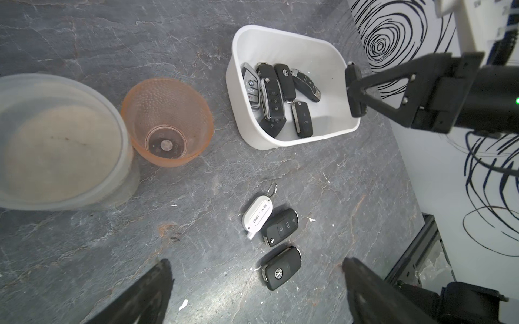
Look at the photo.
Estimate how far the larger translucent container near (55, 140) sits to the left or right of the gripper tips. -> Probably 10.0 cm left.
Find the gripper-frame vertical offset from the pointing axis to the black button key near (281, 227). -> Move 11.1 cm down.
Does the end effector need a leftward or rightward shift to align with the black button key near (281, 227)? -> Hmm, right.
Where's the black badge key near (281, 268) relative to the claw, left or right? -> Right, I think.
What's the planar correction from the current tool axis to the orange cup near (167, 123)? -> Aligning the claw with the orange cup near (167, 123) in the gripper frame takes 11.2 cm left and 2.7 cm up.
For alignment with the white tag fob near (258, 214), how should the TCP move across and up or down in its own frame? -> The gripper should go 0.2 cm right and 8.9 cm down.
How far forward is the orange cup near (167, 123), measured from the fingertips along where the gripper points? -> About 16.1 cm, forward only.
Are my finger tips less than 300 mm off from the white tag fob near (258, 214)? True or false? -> true
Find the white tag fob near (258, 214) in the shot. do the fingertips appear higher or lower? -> The fingertips are lower in the shot.
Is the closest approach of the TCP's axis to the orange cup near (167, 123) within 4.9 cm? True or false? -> false
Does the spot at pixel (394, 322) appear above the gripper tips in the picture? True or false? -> False.
